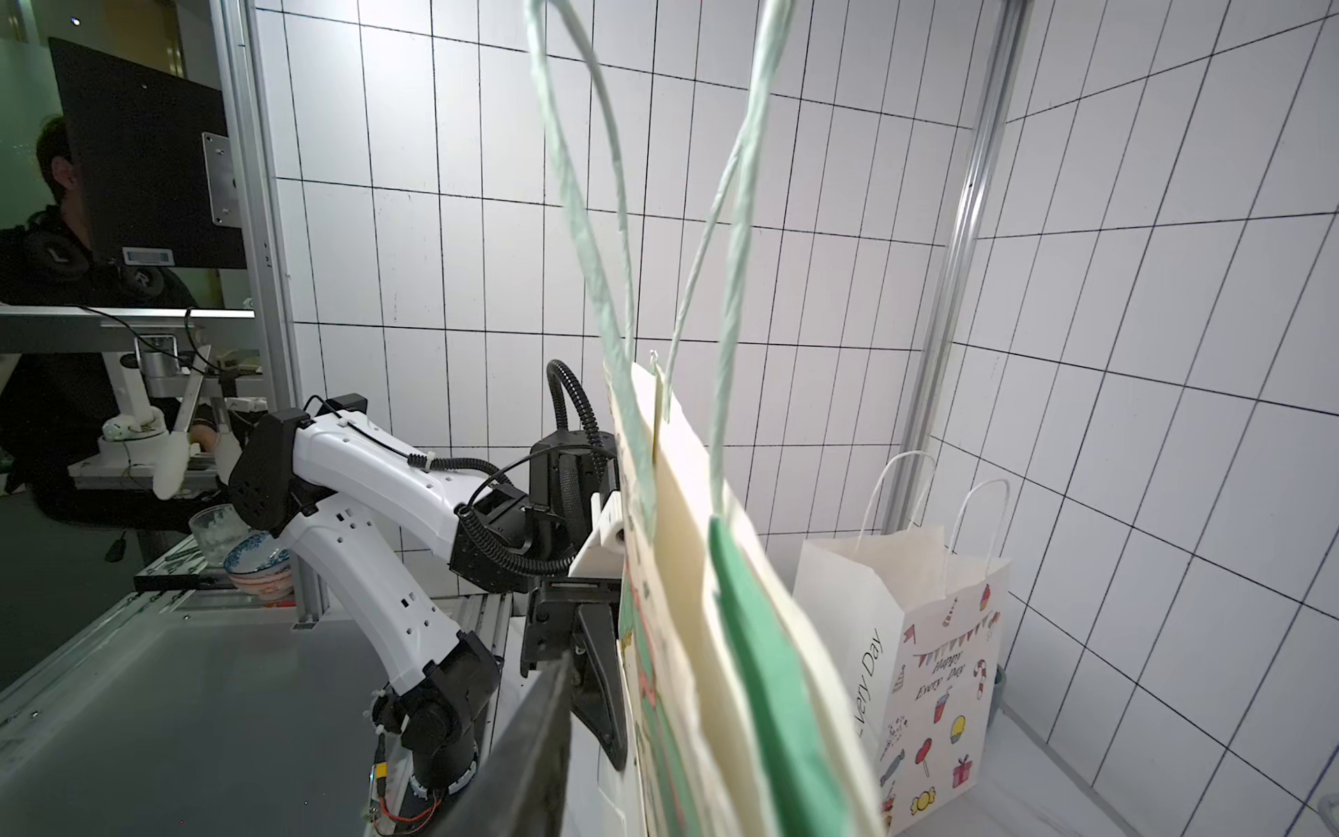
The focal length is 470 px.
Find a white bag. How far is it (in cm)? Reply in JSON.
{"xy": [862, 605], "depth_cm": 45.9}
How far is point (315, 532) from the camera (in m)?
0.433
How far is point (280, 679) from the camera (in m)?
0.608
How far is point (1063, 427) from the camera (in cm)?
61.9
